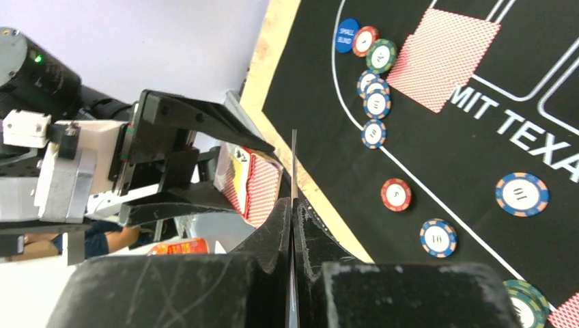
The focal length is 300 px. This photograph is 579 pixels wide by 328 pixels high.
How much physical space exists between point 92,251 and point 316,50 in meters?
1.359

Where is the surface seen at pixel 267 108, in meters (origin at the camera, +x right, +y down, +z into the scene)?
(-0.057, -0.127, 0.631)

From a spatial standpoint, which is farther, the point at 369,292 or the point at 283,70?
the point at 283,70

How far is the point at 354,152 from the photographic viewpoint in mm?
435

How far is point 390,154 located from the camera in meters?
0.384

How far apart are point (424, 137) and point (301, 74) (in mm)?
268

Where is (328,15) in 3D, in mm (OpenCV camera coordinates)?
(53, -246, 475)

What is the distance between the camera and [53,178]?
176 mm

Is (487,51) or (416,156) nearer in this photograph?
(487,51)

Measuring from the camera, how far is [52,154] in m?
0.178

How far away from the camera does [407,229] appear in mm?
364

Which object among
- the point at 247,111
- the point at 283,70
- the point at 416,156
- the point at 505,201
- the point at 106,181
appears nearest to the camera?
the point at 106,181

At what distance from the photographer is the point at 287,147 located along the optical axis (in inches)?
22.54

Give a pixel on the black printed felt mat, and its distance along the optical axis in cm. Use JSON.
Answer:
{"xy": [424, 157], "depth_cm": 34.6}

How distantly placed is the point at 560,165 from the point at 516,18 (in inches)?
5.47

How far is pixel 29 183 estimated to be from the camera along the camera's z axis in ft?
0.621

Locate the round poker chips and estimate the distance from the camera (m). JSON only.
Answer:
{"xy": [522, 193], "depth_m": 0.265}

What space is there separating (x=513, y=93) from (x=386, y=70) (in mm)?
151

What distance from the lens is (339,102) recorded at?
1.502 ft
